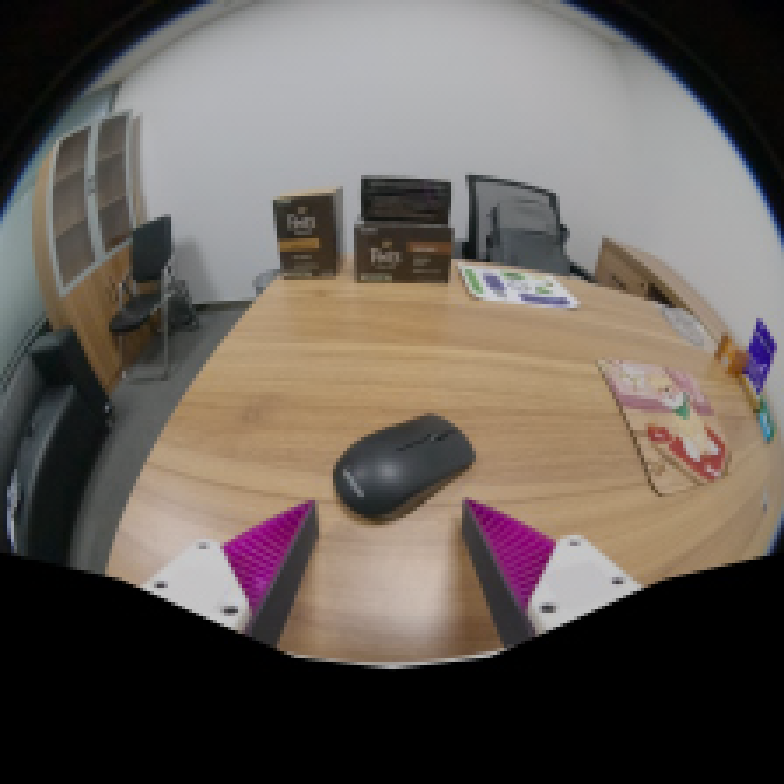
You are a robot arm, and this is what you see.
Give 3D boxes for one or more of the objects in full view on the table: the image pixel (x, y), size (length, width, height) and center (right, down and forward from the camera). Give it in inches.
1. black computer mouse: [397, 467], [3.8, 2.1, 1.2], [0.4, 2.1, 8.4] in

